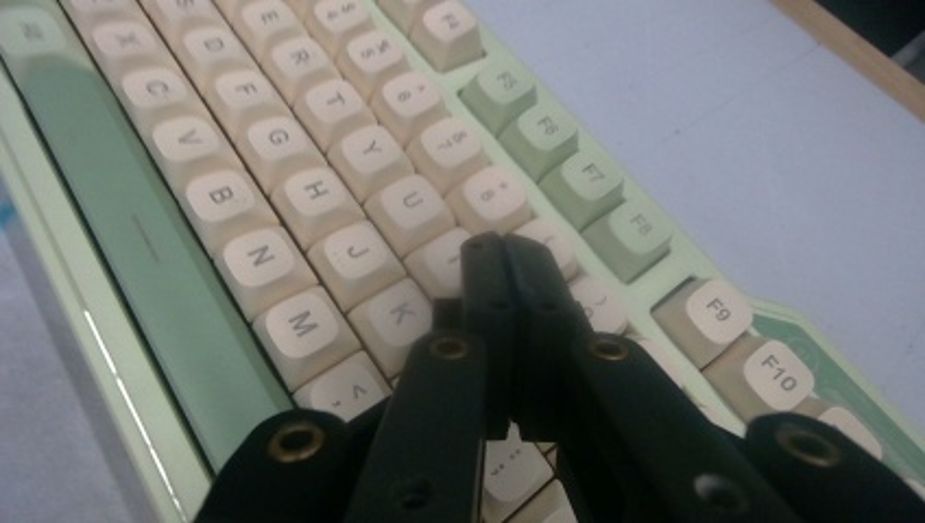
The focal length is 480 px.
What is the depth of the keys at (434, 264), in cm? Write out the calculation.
True span ~ 1.4 cm
Endpoints: (429, 294), (440, 237)
Span in pixels = sqrt((440 - 429)**2 + (294 - 237)**2) = 58 px
Distance = focal length * true span / span in pixels = 480 * 1.4 / 58 = 11.6 cm
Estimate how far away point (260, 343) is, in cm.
10.3
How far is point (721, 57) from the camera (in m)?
0.242
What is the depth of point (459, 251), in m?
0.115
